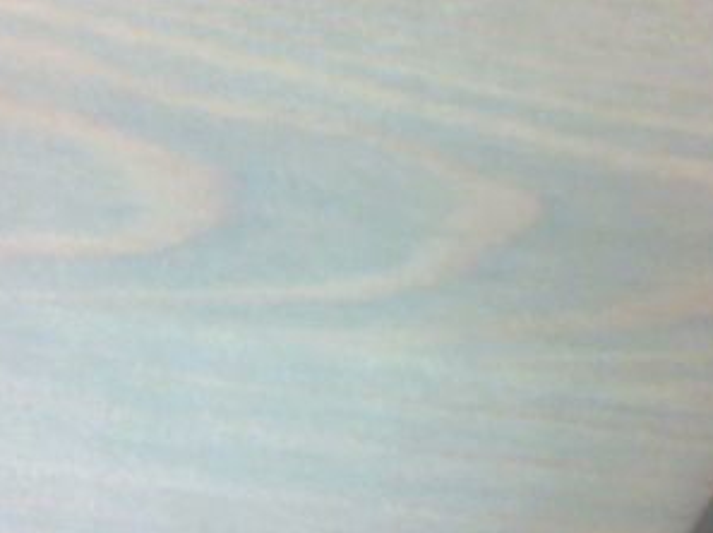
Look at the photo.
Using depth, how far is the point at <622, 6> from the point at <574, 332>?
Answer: 1.6 in
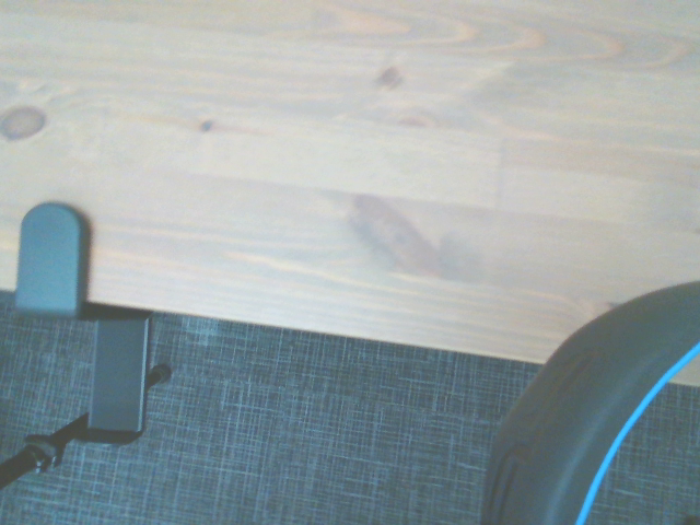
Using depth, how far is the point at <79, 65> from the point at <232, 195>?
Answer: 5.0 in
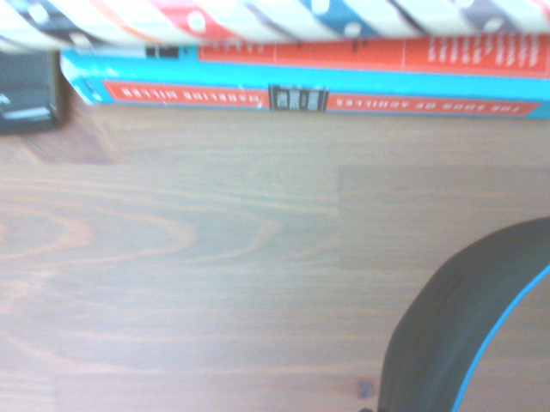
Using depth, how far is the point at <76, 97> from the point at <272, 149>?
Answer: 3.5 in
